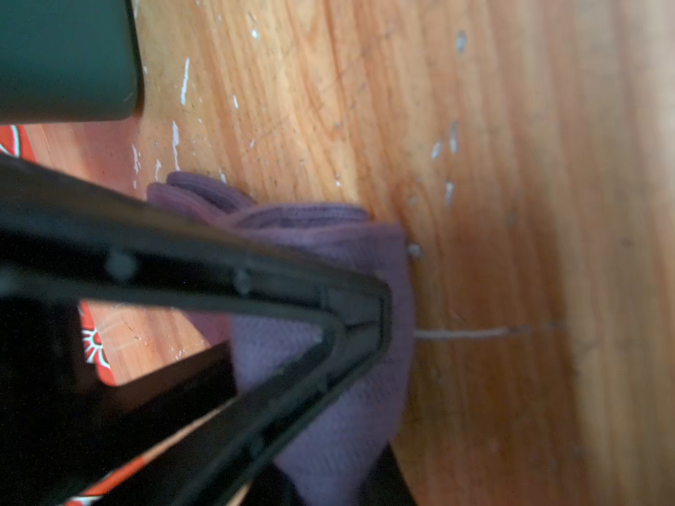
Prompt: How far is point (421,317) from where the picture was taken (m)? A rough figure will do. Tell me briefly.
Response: 0.08 meters, roughly.

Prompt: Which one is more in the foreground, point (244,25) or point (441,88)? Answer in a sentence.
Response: That's point (441,88).

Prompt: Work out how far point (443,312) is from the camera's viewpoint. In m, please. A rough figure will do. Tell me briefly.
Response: Close to 0.07 meters.

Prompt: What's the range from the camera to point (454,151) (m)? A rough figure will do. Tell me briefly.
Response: Approximately 0.06 meters.

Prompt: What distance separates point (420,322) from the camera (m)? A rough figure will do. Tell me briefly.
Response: Depth: 0.08 meters.

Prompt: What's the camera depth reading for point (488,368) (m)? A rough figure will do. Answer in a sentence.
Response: I'd say 0.07 meters.

